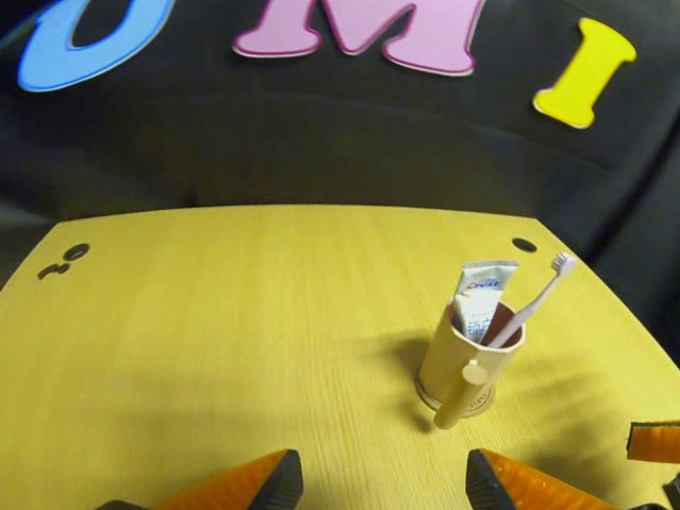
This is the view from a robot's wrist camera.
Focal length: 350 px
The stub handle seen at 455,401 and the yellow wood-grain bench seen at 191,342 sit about 290 mm from each other.
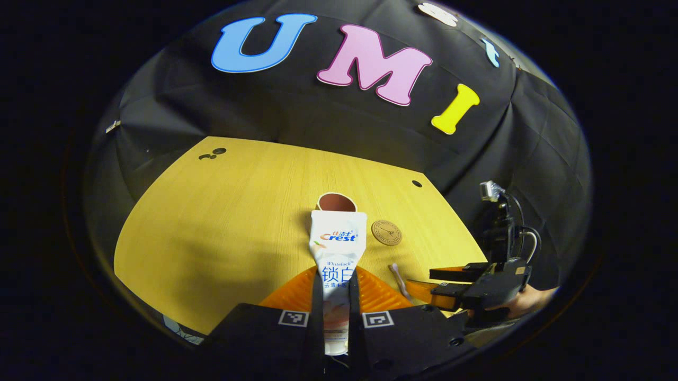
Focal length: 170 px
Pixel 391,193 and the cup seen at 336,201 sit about 320 mm from each other.
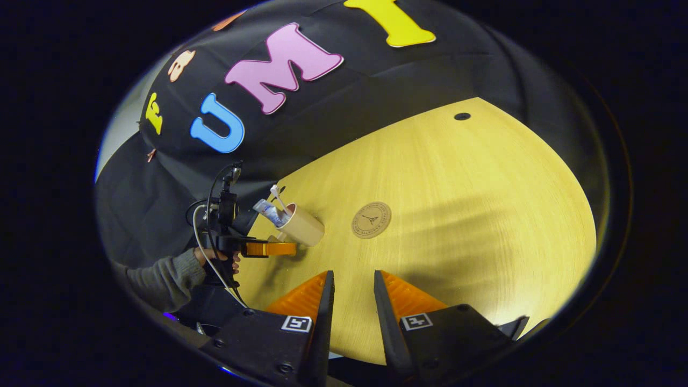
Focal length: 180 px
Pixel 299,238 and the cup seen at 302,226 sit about 37 mm from each other.
